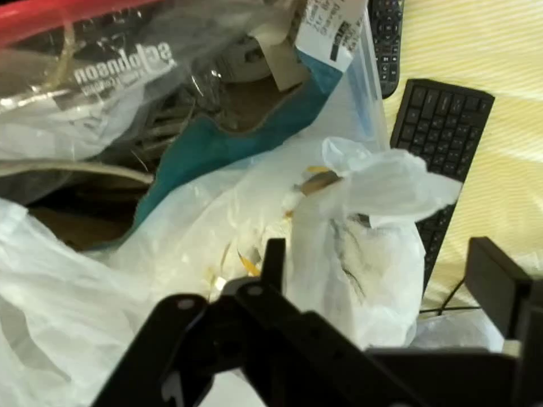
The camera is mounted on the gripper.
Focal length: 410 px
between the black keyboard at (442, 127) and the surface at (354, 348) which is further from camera The black keyboard at (442, 127)
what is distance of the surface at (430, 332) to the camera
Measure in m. 0.708 m
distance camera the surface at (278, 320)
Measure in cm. 10.0 cm
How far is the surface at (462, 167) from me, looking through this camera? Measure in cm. 58.5 cm
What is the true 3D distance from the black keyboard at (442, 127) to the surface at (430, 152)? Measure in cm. 3.8 cm
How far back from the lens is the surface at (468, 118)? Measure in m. 0.552 m
